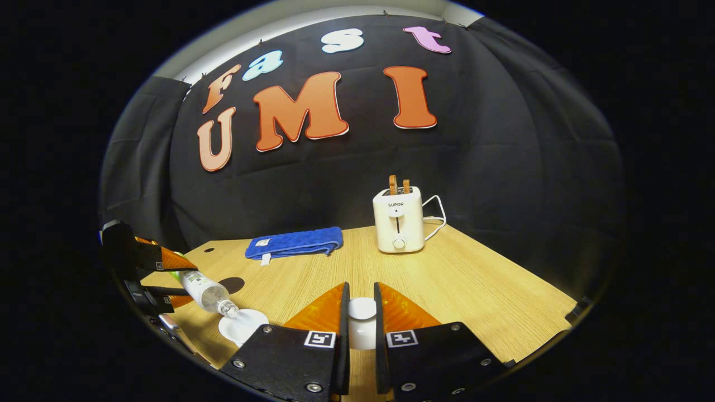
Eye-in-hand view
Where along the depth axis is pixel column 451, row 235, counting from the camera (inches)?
18.9 in
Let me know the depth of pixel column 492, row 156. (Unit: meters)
0.473 m
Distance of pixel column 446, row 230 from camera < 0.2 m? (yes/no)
No
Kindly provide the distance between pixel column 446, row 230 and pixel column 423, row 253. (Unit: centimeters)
16.4 cm
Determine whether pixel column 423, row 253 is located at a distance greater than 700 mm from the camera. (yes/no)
No
